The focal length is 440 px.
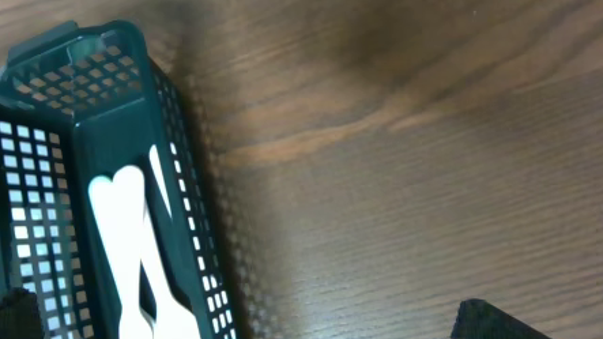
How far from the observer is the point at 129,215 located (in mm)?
307

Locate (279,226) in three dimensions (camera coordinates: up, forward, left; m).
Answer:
(-0.039, 0.305, 0.016)

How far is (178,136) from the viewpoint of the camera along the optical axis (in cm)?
28.8

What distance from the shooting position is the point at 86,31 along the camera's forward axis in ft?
0.821

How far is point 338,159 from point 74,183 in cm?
20.1

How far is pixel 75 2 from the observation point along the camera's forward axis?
14.04 inches

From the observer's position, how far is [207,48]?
1.086 ft

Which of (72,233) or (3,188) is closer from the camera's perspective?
(3,188)

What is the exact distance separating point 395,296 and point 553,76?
6.53 inches

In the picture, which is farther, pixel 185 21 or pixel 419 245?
pixel 185 21

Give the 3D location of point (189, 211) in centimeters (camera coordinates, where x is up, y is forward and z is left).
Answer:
(-2.6, 26.4, 6.8)

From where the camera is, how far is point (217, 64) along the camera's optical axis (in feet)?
1.076

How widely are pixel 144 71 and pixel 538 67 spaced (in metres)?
0.241

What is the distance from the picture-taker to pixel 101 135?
330 millimetres

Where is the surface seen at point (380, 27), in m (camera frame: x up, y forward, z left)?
(0.097, 0.311, -0.053)

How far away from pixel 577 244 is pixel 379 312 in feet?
0.395

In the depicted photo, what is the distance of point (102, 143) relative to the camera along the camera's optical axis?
329 mm

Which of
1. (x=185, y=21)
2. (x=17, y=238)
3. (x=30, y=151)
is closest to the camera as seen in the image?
(x=17, y=238)

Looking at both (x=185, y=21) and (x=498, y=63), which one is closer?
(x=498, y=63)

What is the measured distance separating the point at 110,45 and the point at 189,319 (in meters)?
0.187

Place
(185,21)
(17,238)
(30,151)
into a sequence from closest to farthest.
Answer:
1. (17,238)
2. (30,151)
3. (185,21)

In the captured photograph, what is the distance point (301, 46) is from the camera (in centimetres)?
31.9

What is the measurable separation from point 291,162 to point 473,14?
0.500 feet
